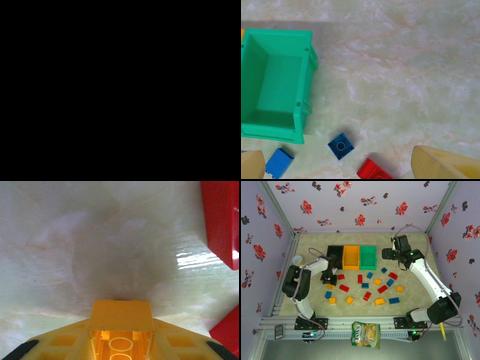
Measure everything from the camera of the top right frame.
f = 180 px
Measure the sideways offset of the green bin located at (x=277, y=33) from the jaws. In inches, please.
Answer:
left by 3.8 in
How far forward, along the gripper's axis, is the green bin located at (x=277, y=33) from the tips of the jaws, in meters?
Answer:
roughly 0.240 m
